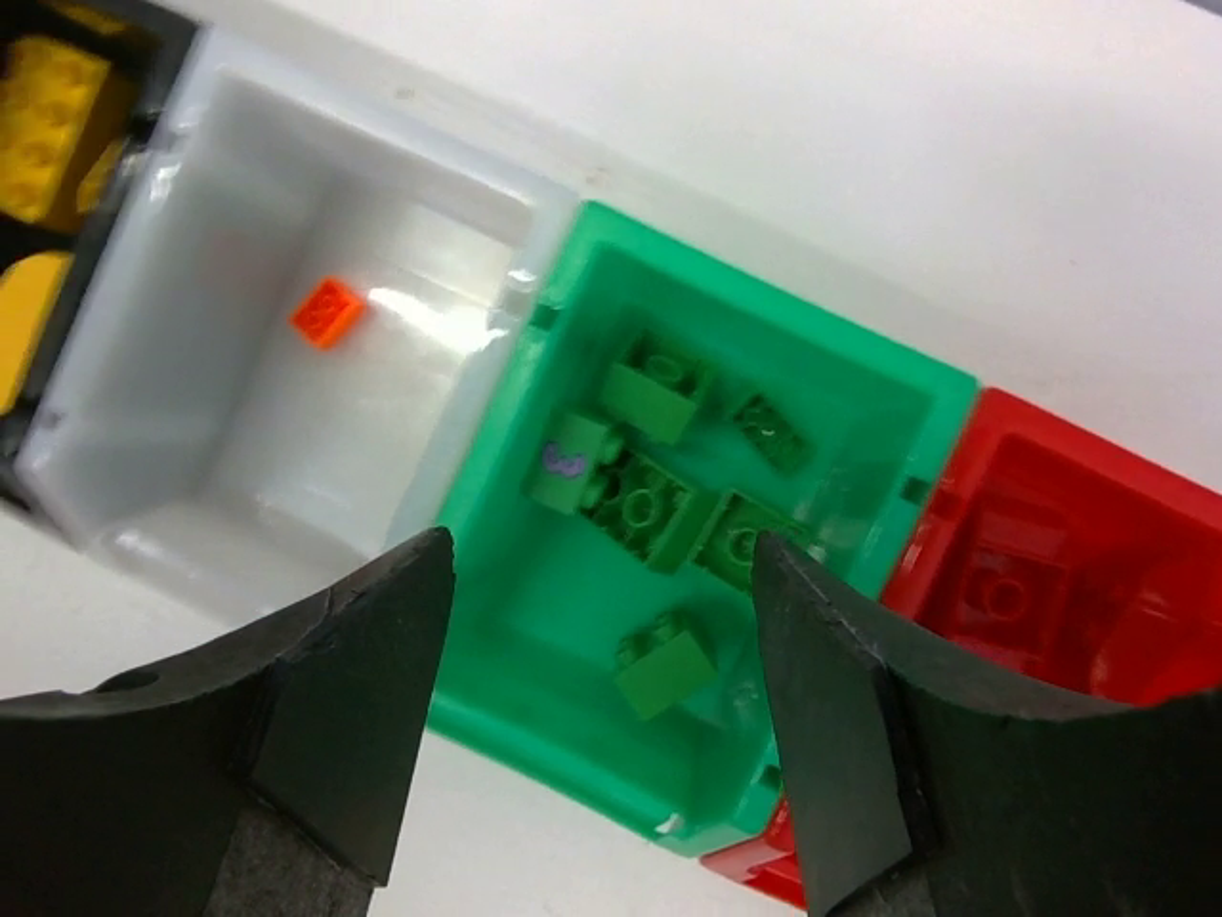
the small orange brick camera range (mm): 282
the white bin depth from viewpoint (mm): 295
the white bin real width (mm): 121
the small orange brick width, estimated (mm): 26
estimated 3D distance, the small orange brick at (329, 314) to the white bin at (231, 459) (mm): 71
